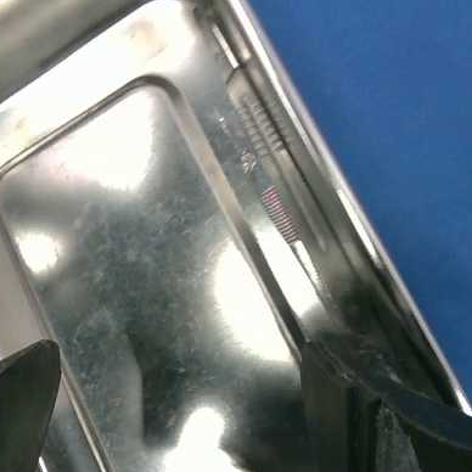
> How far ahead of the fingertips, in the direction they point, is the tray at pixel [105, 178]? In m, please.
0.076 metres
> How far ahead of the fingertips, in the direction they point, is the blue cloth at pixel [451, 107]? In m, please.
0.063 metres
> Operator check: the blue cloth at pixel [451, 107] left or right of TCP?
right
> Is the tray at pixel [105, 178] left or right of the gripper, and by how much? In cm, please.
3.1 centimetres to the left
